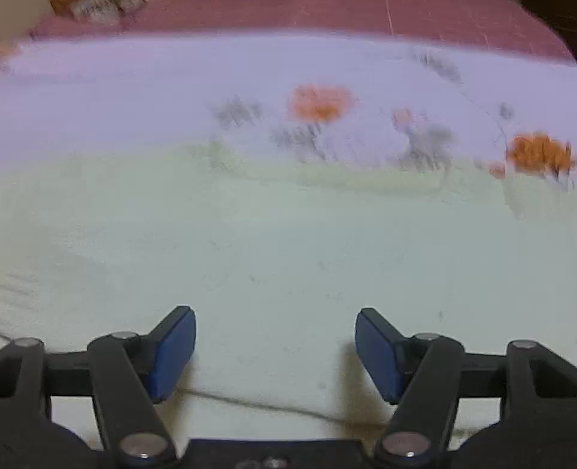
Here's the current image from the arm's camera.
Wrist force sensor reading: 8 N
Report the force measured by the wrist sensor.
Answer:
8 N
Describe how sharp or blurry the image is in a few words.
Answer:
soft and blurry
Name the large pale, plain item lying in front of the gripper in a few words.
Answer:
a piece of cream cloth
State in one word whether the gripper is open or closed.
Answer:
open
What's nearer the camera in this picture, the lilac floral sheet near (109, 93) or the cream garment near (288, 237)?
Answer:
The cream garment.
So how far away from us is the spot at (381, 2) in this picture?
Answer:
1443 mm.
